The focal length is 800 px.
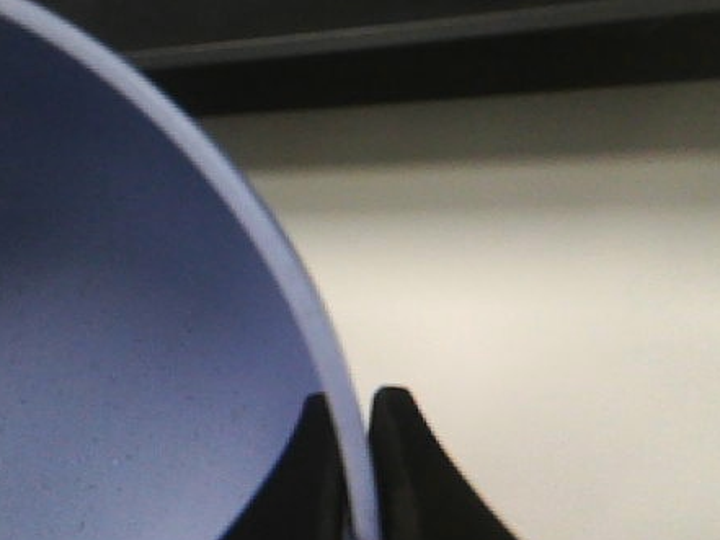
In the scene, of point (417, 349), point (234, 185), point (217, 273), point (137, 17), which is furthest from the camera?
point (417, 349)

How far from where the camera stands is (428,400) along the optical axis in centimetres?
36.7

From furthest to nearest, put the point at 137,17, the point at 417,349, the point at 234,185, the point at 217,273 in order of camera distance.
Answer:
the point at 417,349 > the point at 137,17 > the point at 217,273 > the point at 234,185

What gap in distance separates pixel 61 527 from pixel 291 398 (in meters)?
0.05

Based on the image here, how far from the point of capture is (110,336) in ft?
0.48

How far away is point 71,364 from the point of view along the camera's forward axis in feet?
0.49

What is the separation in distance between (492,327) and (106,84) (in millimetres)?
257

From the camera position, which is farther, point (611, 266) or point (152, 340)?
point (611, 266)

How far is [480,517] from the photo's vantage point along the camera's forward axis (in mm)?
82

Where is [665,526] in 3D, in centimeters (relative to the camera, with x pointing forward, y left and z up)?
(34.5, -12.9, -10.8)

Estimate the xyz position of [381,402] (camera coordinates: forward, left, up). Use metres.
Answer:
(0.111, -0.003, -0.018)

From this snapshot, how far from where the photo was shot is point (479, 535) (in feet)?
0.26

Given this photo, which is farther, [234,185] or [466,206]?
[466,206]

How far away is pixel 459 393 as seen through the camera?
0.36 m

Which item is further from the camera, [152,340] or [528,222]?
[528,222]

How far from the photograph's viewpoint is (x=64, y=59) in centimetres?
12.0

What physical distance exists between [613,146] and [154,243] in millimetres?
237

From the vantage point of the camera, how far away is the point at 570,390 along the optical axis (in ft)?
1.14

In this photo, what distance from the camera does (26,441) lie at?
15.2 centimetres

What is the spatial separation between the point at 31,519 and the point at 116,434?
0.075ft

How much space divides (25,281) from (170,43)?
199 millimetres

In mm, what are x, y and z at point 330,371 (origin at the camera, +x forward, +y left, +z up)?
(97, 4, -12)

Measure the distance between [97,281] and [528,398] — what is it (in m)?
0.25
